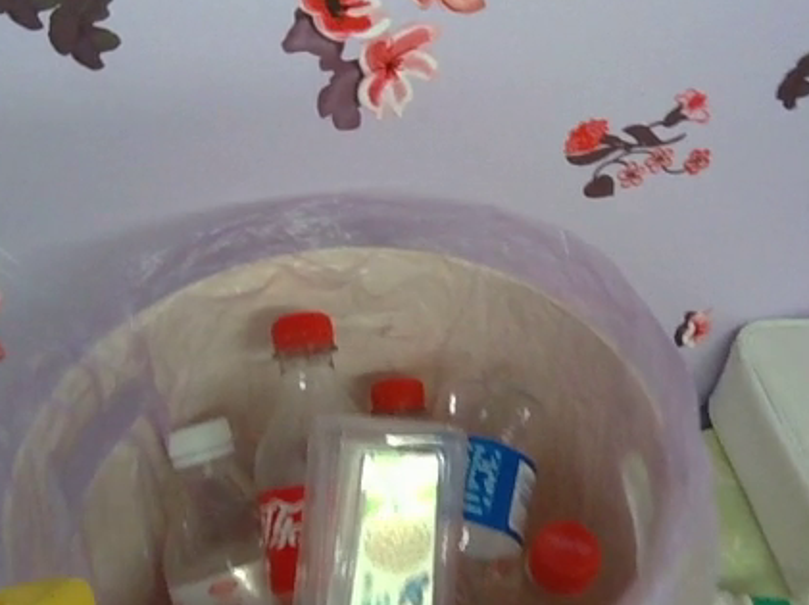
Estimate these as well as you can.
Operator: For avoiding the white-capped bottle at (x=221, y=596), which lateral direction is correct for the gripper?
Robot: right
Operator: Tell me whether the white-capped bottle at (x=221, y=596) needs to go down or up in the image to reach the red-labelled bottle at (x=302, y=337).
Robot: up
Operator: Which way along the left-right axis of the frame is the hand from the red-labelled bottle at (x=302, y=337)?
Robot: right
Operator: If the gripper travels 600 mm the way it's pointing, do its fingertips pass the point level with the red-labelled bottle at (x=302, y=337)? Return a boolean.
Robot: true
